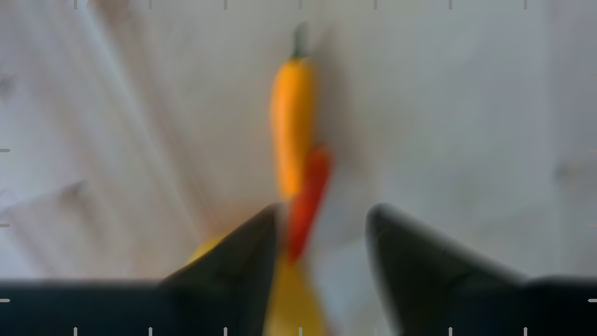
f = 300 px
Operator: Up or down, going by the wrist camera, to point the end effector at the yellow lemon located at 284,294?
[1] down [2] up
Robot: 1
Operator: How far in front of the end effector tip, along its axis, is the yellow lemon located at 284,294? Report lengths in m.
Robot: 0.005m
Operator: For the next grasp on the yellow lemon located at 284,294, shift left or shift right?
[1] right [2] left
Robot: 2
